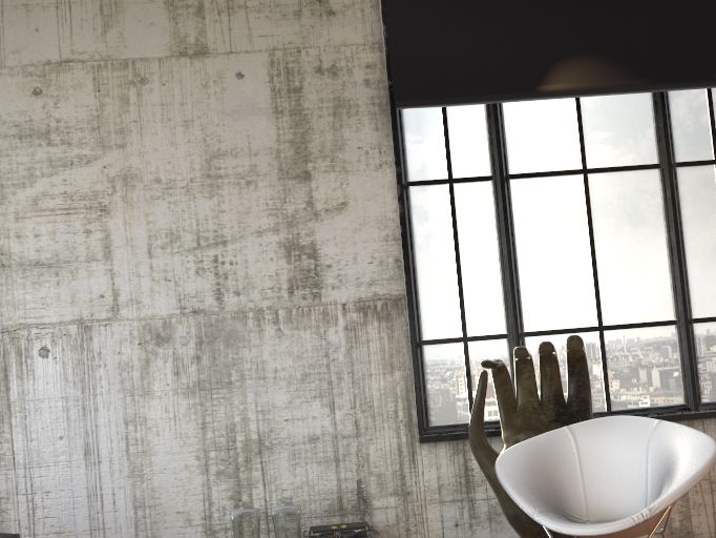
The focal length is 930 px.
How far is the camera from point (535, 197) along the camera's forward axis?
6139mm

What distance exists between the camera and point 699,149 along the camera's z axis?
624cm

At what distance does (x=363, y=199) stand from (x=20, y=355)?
2349 mm

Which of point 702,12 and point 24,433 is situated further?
point 702,12

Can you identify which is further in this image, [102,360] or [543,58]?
[543,58]

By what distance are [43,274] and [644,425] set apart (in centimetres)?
368

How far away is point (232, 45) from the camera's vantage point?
240 inches

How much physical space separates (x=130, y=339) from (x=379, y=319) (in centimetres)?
156

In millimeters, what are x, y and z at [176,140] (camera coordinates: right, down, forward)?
(-1145, -808, 5986)

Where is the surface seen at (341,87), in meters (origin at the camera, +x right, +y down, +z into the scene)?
(-0.10, -1.15, 6.09)

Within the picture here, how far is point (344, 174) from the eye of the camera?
19.7 ft

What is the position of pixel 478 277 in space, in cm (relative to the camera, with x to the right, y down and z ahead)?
(78, 6, 604)

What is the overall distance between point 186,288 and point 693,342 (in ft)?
10.8

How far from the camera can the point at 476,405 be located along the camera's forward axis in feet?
17.0

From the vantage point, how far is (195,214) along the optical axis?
5.92m

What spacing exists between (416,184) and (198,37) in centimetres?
167

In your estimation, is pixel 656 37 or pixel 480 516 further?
pixel 656 37

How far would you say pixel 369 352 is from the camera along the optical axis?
583cm

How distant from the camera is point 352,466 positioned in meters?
5.71

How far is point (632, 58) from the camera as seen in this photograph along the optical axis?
20.3 feet

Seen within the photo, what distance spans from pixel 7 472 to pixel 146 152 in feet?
7.08
